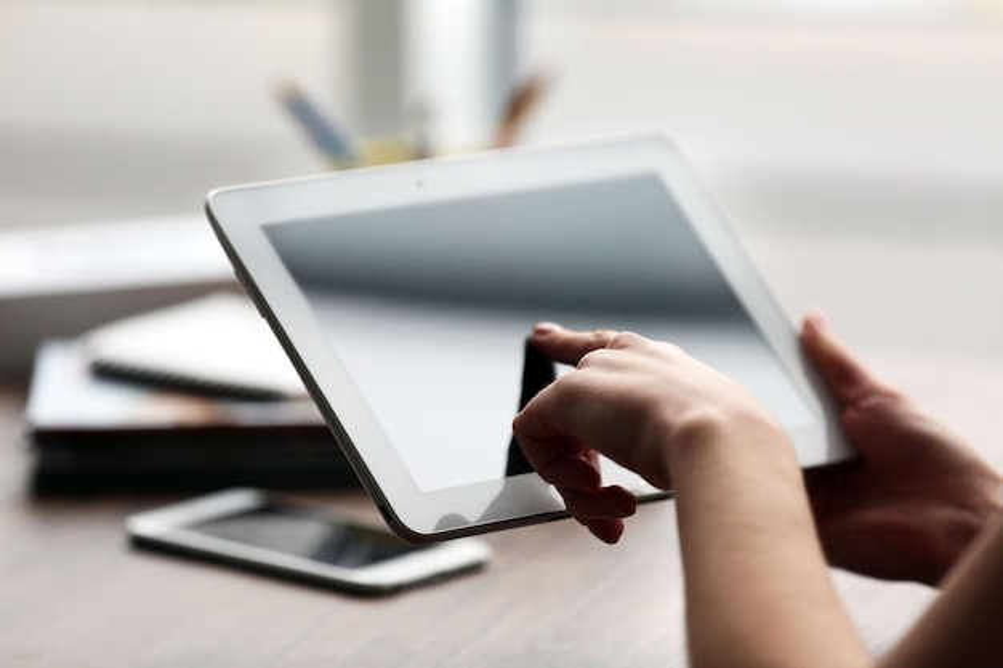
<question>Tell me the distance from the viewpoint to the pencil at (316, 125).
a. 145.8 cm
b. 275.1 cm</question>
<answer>a.</answer>
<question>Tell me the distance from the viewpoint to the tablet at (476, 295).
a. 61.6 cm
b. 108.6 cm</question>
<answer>b.</answer>
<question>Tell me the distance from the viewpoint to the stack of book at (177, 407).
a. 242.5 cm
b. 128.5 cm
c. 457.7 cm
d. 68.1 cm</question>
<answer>b.</answer>
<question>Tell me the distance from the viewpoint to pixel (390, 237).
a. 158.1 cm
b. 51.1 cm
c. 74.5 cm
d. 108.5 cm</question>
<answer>d.</answer>
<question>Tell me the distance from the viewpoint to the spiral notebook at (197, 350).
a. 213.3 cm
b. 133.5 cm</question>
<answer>b.</answer>
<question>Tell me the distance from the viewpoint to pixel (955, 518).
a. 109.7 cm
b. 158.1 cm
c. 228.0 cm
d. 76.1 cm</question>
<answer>a.</answer>
